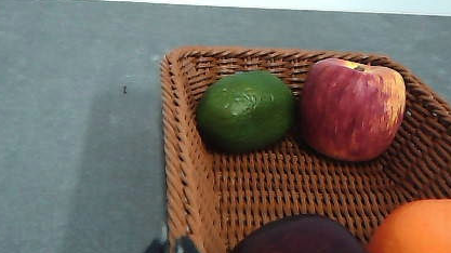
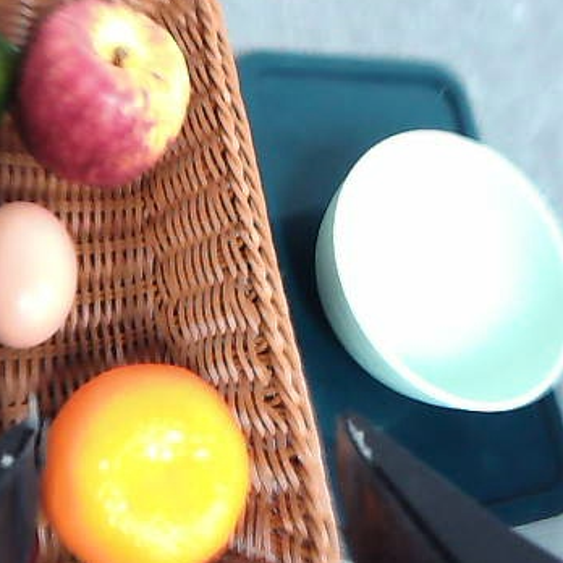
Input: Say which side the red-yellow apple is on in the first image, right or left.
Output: Right
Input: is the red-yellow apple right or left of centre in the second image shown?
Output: Left
